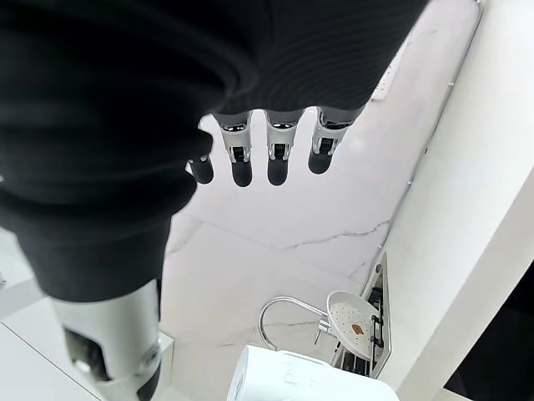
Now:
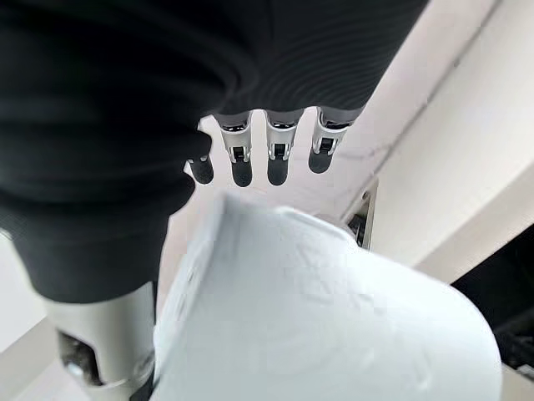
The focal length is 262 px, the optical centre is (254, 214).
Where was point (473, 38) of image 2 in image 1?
[433, 125]
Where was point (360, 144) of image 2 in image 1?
[361, 221]
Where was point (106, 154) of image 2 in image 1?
on the gripper
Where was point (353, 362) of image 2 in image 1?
out of view
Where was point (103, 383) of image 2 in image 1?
on the gripper
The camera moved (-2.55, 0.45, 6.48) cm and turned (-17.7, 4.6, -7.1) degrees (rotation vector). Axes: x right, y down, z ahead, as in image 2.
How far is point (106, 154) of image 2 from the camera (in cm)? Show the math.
Match in image 1: it moves with the camera, so can't triangulate
Depth ~ 4.7 cm
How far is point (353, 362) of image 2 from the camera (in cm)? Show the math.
Match in image 1: out of view, so can't triangulate
Depth ~ 11.9 cm
